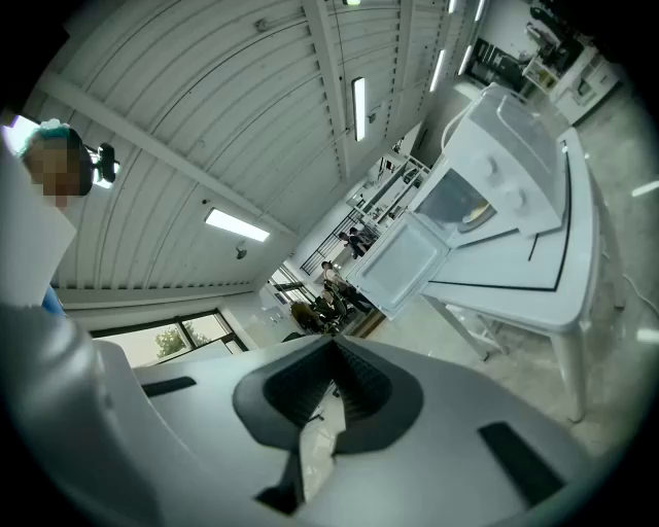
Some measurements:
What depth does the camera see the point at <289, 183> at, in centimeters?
248.9
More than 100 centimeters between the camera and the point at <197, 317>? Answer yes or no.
yes
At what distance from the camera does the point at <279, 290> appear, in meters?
4.014
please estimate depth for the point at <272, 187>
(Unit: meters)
2.272
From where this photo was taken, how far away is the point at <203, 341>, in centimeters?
210.3
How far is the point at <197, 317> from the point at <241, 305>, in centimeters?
93.8
